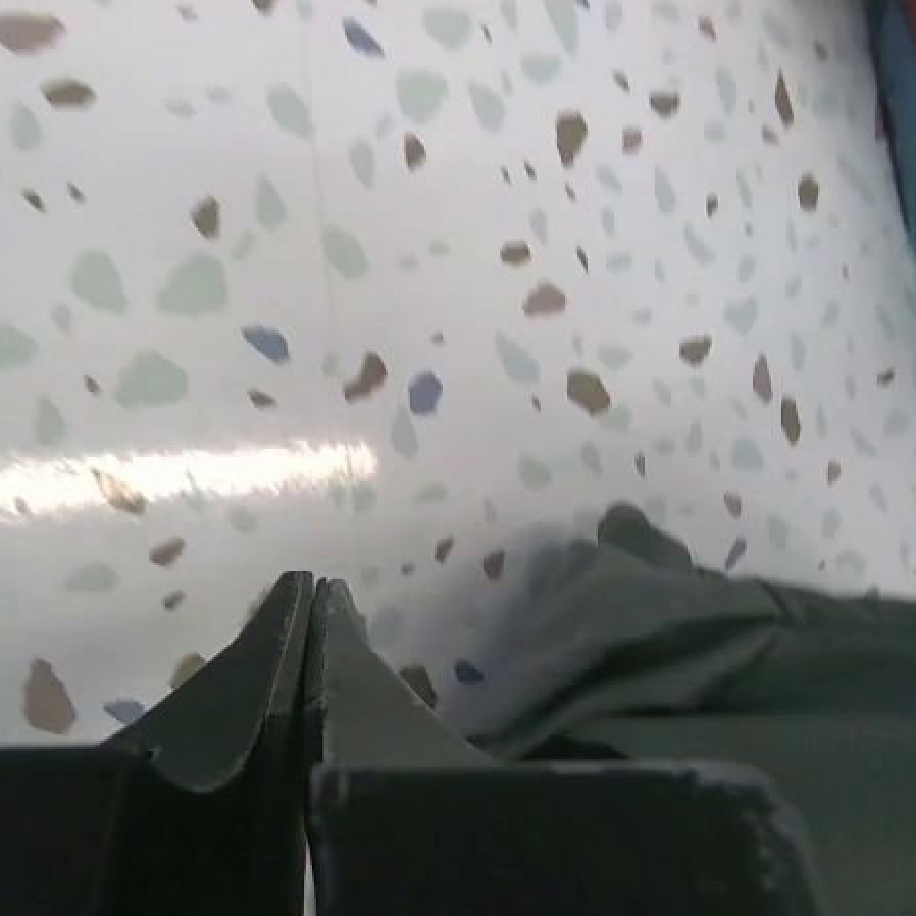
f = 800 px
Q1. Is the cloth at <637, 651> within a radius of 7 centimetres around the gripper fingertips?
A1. no

